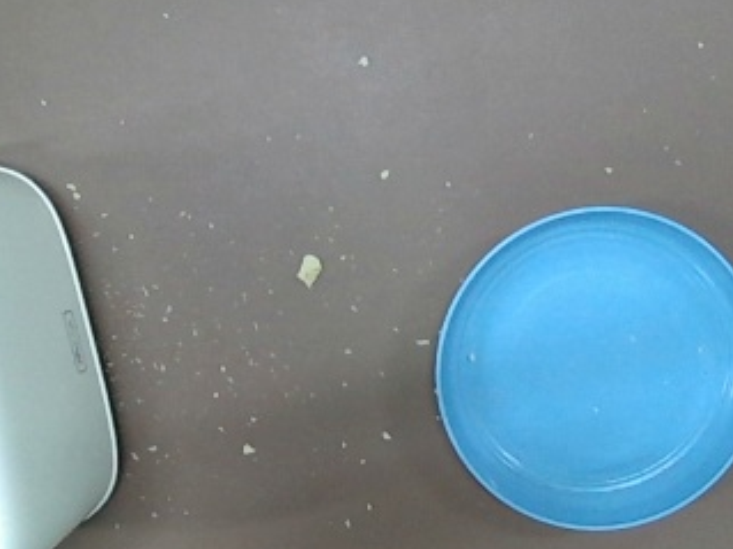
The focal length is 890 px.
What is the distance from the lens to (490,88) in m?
0.54

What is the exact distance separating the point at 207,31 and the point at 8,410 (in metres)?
0.26

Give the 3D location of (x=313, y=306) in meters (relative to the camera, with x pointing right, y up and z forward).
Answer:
(-0.033, -0.020, 0.560)

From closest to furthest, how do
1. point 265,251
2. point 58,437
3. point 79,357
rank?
point 58,437 → point 79,357 → point 265,251

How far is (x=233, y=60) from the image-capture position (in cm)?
54.8

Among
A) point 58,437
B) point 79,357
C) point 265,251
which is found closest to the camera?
point 58,437

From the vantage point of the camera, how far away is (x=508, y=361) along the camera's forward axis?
1.811ft

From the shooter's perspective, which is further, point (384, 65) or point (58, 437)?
point (384, 65)

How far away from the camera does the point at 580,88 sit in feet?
1.78

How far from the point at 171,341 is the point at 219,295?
0.141 ft

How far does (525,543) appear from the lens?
0.57 m

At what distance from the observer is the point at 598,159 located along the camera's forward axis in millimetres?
546

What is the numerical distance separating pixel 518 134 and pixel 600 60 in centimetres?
6.6

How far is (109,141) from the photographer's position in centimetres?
55.5

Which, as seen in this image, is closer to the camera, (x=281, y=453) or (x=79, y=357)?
(x=79, y=357)

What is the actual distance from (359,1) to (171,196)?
166mm

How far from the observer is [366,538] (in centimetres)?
57.1

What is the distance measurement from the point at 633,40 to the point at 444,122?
124 millimetres

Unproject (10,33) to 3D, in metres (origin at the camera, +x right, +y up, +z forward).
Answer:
(-0.220, 0.149, 0.551)

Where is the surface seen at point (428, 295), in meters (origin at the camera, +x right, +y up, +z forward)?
(0.039, -0.013, 0.556)

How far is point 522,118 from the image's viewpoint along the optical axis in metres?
0.55

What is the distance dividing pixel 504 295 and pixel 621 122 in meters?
0.13
